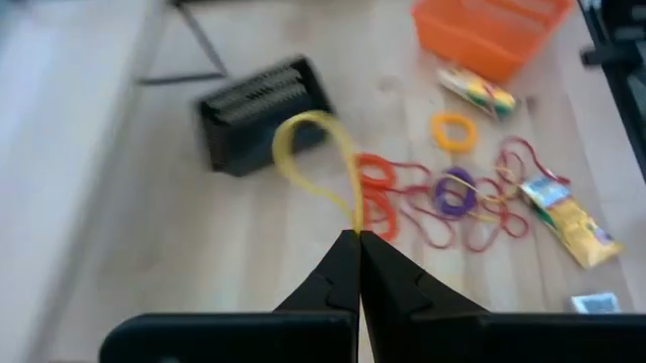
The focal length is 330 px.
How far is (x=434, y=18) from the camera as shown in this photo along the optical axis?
41.6cm

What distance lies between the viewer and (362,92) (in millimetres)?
442

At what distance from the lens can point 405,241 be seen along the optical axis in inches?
13.78

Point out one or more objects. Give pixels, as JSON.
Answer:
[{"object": "yellow rubber band", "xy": [315, 159]}]

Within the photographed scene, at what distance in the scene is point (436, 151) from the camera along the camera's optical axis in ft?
1.270

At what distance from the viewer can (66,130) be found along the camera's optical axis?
0.977 feet

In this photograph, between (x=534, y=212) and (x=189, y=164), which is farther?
(x=189, y=164)

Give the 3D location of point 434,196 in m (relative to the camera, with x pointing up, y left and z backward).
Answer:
(-0.012, -0.121, -0.364)

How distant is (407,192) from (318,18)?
0.327 m

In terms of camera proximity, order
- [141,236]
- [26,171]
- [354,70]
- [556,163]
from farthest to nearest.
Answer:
[354,70]
[141,236]
[556,163]
[26,171]

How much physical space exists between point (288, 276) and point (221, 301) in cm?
7.8

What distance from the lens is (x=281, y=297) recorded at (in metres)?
0.348

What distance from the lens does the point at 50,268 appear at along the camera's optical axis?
23.9 centimetres

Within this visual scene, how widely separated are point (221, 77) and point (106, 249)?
288mm

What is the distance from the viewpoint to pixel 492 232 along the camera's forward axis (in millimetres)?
338

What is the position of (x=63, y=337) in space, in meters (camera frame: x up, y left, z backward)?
(-0.174, 0.301, -0.371)

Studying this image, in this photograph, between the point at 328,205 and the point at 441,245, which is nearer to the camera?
the point at 441,245

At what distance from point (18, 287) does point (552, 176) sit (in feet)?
1.610
